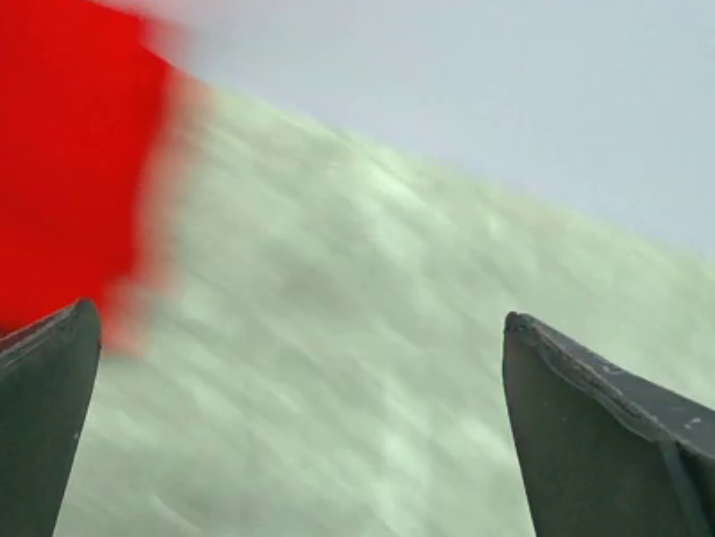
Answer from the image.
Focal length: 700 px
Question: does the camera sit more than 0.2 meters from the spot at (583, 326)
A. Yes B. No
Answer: A.

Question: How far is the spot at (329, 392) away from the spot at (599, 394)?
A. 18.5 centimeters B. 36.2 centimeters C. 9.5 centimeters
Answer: B.

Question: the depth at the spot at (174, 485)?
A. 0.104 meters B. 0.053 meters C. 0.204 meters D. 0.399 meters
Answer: D.

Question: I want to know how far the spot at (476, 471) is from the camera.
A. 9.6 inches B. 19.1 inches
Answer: B.

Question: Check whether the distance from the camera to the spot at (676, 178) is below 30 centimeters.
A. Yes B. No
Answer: B.

